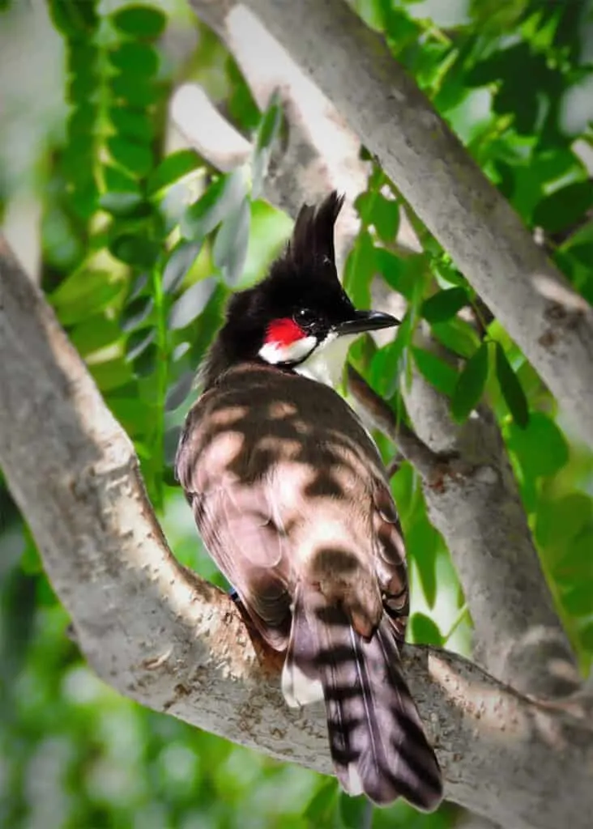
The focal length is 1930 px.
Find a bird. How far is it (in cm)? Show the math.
Location: (312, 511)
Edges: (300, 212), (374, 801)
Size in pixels = √((374 − 300)² + (801 − 212)²) = 594 px
True size ≈ 17.5 cm
Distance = focal length × true size ÷ size in pixels = 1930 × 17.5 ÷ 594 = 56.9 cm
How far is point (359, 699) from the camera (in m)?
0.515
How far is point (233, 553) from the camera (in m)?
0.554
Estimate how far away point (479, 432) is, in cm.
66.0
